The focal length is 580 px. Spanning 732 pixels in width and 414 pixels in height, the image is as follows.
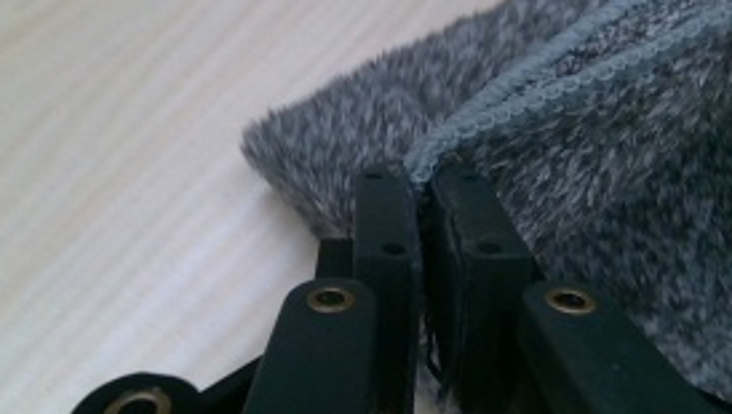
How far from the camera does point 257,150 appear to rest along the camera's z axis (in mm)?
175

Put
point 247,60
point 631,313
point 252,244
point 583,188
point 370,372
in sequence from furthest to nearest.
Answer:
point 247,60 → point 252,244 → point 631,313 → point 583,188 → point 370,372

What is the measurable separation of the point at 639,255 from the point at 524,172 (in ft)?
0.26

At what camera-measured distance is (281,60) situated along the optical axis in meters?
0.22

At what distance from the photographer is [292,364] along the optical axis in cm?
6.2

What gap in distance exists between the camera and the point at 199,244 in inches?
7.30

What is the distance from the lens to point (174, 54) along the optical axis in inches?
8.85

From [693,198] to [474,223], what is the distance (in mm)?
123

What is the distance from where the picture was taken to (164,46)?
8.95 inches

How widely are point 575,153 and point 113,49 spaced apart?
0.19 m

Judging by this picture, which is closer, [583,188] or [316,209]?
[583,188]

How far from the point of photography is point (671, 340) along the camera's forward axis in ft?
0.49

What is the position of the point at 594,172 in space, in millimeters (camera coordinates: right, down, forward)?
(45, -7, 114)

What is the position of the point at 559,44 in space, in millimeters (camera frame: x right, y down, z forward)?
(40, -34, 119)

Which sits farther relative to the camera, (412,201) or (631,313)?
(631,313)

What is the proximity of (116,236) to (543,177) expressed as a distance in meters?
0.14

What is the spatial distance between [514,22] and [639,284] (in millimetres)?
89

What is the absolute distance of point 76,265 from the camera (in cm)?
18.4

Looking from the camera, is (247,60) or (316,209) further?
(247,60)

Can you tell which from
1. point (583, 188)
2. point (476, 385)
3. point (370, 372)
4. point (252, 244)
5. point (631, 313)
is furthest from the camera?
point (252, 244)

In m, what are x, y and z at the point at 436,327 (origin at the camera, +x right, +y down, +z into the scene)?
(0.011, 0.018, 0.090)

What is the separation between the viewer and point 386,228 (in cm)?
8.8

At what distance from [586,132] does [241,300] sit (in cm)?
11.2
